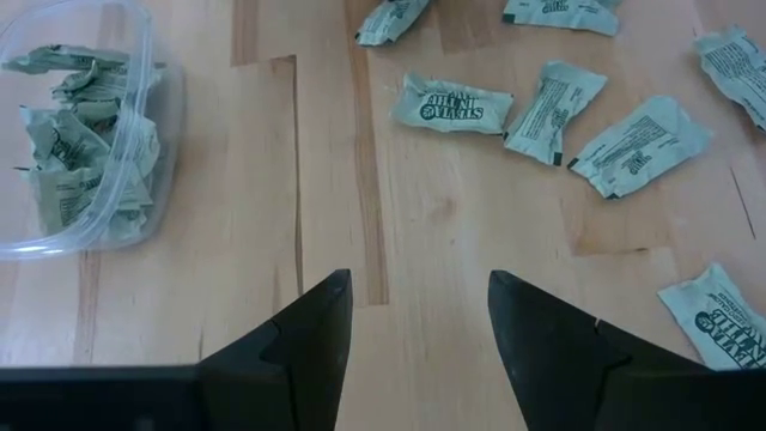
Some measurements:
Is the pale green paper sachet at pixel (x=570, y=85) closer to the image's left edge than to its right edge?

No

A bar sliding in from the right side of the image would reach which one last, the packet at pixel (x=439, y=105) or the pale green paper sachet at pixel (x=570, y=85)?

The packet

